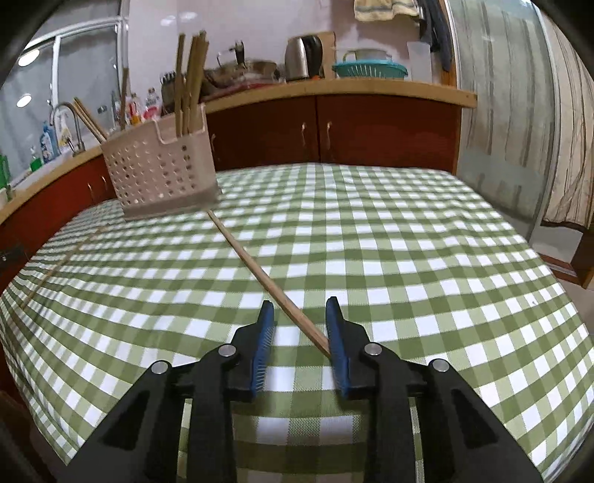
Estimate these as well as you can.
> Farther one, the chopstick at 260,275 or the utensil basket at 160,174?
the utensil basket
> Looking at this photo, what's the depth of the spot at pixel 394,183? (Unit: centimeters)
31.3 cm
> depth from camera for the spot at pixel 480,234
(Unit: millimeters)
189 mm
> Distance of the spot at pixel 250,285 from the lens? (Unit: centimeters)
16.4 cm
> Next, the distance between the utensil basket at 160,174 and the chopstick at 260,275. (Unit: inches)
8.9 in
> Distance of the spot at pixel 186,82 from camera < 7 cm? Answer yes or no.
no
